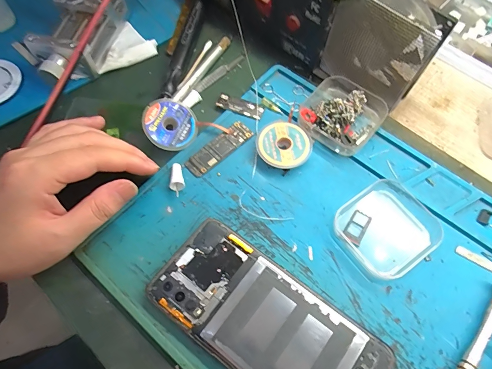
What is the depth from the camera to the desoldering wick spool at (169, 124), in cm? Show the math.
Edge pixels: (141, 124), (196, 125)
Real span parallel to the image plane ≈ 4.7 cm
Apparent span = sqrt((196 - 141)^2 + (125 - 124)^2) = 55 px
Focal length ≈ 340 px
Distance = focal length * real span / apparent span = 340 * 4.7 / 55 = 29.1 cm
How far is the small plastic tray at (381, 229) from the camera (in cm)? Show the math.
Edge pixels: (355, 195), (419, 263)
Real span parallel to the image plane ≈ 6.9 cm
Apparent span = sqrt((419 - 355)^2 + (263 - 195)^2) = 93 px
Distance = focal length * real span / apparent span = 340 * 6.9 / 93 = 25.2 cm
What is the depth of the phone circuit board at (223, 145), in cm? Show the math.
Edge pixels: (189, 171), (247, 127)
Real span parallel to the image plane ≈ 6.2 cm
Apparent span = sqrt((247 - 189)^2 + (171 - 127)^2) = 73 px
Distance = focal length * real span / apparent span = 340 * 6.2 / 73 = 28.9 cm
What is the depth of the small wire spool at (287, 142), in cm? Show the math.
Edge pixels: (255, 145), (312, 145)
Real span parallel to the image plane ≈ 4.8 cm
Apparent span = 312 - 255 = 57 px
Distance = focal length * real span / apparent span = 340 * 4.8 / 57 = 28.6 cm
